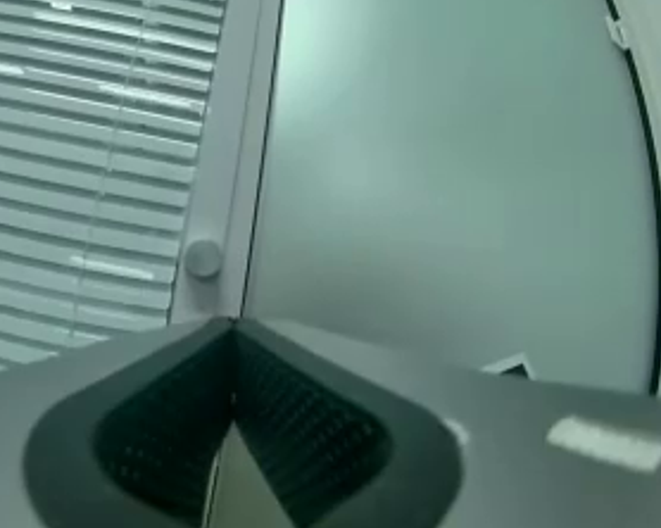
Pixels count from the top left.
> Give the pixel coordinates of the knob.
x=203, y=258
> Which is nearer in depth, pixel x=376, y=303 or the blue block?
This photo doesn't show any blue block.
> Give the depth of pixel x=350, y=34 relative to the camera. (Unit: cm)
Somewhere near 34.1 cm.
